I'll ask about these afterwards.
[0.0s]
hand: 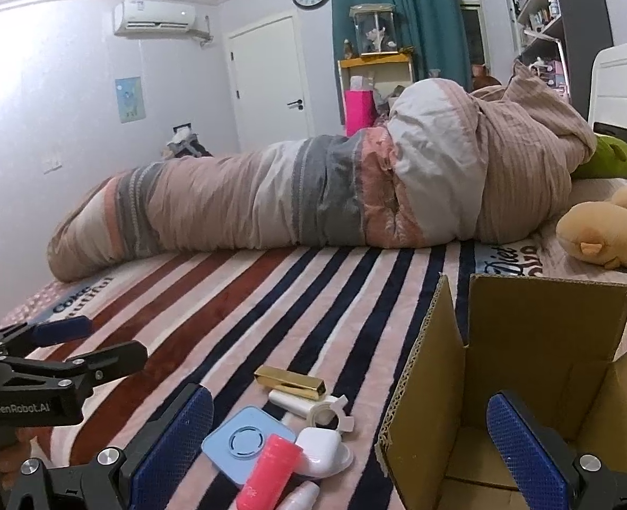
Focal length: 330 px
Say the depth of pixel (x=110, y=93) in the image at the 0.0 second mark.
2075 mm.
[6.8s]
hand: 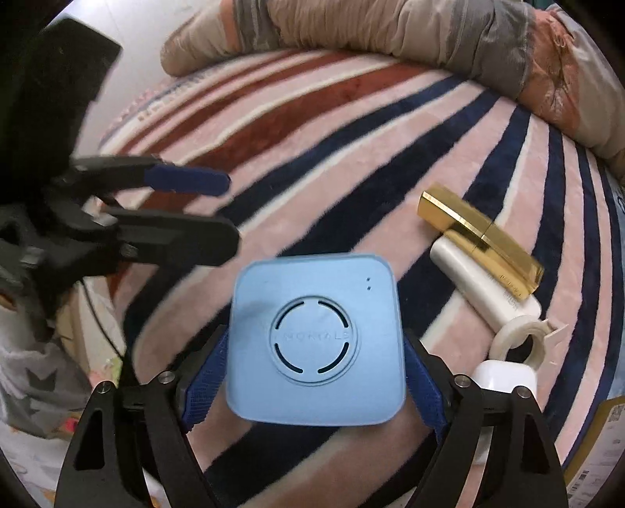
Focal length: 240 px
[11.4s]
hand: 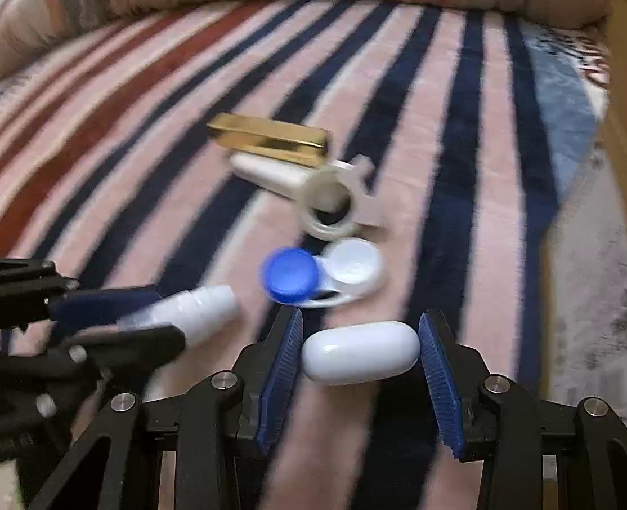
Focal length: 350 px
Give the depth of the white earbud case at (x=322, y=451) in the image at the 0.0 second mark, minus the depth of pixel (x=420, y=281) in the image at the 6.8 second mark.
122 mm.
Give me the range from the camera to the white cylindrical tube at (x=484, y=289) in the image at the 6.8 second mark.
108 mm.
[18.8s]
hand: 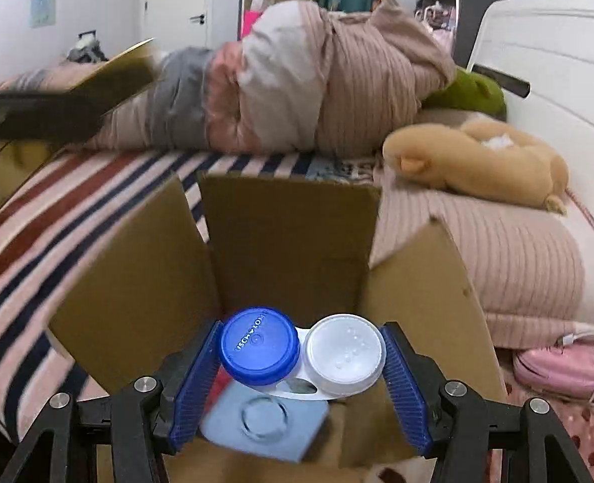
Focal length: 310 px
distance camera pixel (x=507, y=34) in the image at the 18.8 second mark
713 mm.
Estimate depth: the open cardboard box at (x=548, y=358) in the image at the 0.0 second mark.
199 mm.
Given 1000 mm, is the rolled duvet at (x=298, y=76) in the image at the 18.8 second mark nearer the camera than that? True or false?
True.
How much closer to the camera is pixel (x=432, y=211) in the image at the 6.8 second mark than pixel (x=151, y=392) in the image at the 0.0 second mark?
268 mm.
